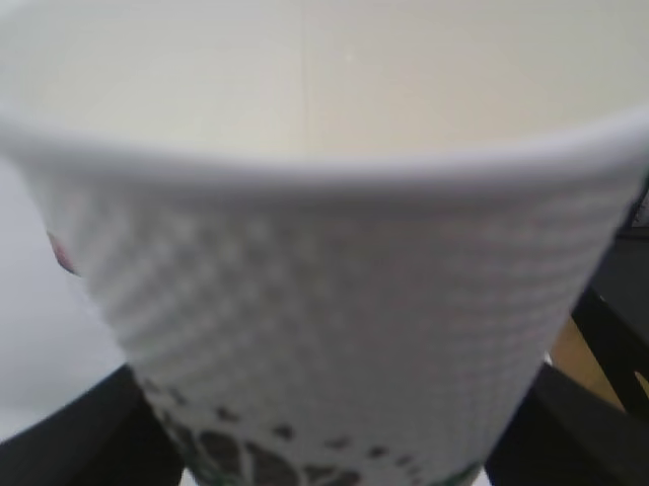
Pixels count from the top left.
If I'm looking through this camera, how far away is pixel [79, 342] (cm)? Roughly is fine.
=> 28 cm.
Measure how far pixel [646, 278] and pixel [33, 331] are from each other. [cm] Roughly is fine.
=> 40 cm.
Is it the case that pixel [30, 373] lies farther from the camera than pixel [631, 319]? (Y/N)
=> N.
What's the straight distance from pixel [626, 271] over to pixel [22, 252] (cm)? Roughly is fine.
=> 42 cm.
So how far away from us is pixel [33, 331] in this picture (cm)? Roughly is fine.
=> 29 cm.
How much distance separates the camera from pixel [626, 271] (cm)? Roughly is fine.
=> 36 cm.
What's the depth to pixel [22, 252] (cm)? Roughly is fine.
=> 35 cm.
